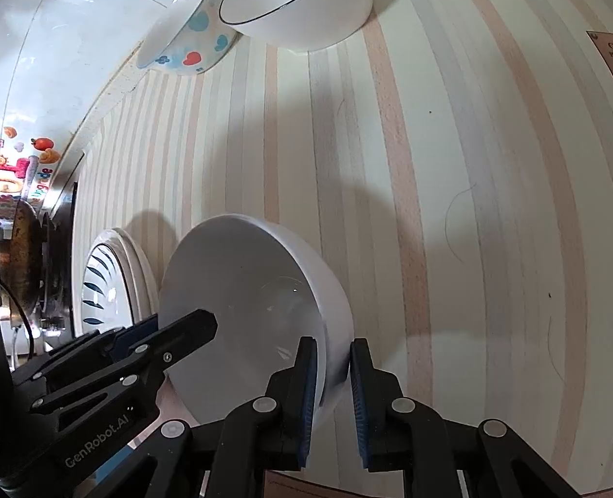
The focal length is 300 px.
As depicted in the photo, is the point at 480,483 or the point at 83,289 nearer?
the point at 480,483

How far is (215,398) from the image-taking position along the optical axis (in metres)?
0.150

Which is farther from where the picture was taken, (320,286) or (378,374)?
(320,286)

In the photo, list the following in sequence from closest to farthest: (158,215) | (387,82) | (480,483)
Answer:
(480,483)
(387,82)
(158,215)

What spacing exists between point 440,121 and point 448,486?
156mm

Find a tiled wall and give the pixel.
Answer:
[66, 12]

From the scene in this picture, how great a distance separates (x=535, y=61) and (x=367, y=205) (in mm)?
136

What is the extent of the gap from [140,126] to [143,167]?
0.078 metres

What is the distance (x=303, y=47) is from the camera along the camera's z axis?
18.2 cm

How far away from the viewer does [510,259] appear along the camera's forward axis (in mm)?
114

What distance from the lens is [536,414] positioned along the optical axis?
9.6cm

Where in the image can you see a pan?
[27, 251]

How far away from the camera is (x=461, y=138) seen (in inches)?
5.12

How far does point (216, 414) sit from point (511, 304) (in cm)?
16.3

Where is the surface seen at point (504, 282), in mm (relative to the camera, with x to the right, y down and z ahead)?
(90, 14, 115)

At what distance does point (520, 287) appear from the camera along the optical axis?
0.361 feet

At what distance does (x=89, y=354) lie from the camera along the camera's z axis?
12.7 cm

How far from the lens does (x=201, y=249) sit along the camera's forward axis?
0.153 meters

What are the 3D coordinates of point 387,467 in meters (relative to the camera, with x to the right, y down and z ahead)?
(0.019, 0.053, 0.057)
